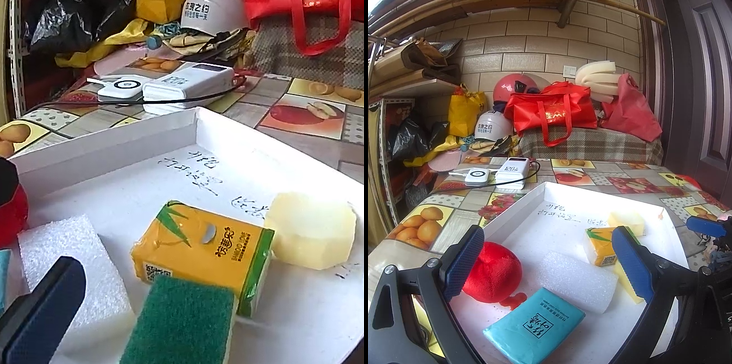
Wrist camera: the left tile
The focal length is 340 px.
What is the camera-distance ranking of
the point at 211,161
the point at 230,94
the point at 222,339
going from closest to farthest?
the point at 222,339 → the point at 211,161 → the point at 230,94

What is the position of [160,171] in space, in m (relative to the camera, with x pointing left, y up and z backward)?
(0.020, 0.009, -0.305)

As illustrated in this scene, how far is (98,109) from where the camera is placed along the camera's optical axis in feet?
1.459

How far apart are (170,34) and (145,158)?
68.2 centimetres

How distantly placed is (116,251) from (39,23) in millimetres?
963

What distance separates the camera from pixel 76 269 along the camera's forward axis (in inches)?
4.27

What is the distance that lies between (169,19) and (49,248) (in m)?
0.842

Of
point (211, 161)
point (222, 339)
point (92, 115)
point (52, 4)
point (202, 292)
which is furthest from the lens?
point (52, 4)

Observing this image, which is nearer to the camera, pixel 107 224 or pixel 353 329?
pixel 353 329

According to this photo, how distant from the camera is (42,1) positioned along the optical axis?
92.5 cm

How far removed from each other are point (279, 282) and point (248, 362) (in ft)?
0.194

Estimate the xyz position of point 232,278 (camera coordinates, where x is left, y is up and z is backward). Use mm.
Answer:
(-25, -50, -165)

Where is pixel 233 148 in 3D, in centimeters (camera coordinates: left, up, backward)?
(-4.8, 3.1, -30.5)

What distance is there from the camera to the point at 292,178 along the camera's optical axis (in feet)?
0.833

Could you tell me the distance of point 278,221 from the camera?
0.673 ft

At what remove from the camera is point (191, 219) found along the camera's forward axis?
200 millimetres

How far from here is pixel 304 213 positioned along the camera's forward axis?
21.4 cm

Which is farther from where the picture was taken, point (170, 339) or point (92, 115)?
point (92, 115)

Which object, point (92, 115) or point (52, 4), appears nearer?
point (92, 115)

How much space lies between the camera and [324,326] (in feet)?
0.531

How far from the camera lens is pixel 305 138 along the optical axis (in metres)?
0.369

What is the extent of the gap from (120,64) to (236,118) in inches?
22.67

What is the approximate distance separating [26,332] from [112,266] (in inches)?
4.19
